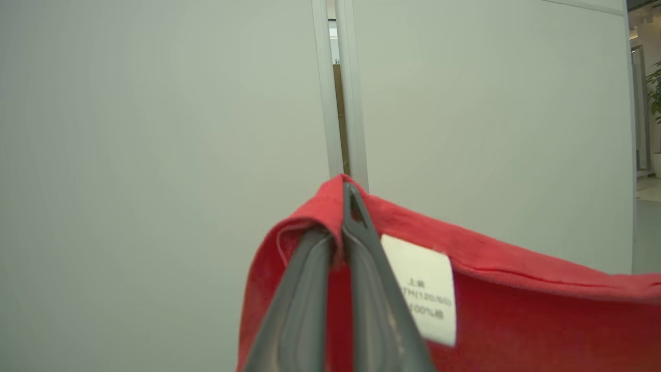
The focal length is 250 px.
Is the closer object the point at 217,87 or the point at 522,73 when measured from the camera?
the point at 217,87

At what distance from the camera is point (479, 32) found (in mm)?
605

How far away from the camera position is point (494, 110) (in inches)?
24.48

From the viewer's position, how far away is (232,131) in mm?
454

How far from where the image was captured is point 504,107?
0.630 meters

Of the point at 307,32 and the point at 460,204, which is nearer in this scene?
the point at 307,32

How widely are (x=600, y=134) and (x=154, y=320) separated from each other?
1210 millimetres

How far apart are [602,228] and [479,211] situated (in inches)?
19.63

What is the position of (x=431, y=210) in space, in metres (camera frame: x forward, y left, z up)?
(0.582, -0.234, -0.077)

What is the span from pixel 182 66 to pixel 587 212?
1.112 m

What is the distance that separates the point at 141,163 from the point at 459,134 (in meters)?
0.658

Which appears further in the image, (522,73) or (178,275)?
(522,73)

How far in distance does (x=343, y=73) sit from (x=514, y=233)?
597 mm

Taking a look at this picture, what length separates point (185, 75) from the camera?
0.430 metres

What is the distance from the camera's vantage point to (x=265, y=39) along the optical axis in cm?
46.5

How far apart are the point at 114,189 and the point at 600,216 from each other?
124.4 centimetres

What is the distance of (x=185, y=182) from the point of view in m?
0.435

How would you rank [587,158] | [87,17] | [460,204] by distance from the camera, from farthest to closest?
[587,158]
[460,204]
[87,17]

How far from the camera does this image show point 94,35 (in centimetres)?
37.7

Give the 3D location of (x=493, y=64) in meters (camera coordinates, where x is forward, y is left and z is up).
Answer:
(0.618, -0.406, 0.283)

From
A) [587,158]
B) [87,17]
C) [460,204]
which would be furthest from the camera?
[587,158]

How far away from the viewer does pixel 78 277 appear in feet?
1.314

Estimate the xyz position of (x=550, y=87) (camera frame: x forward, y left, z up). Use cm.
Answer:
(67.2, -60.7, 24.9)
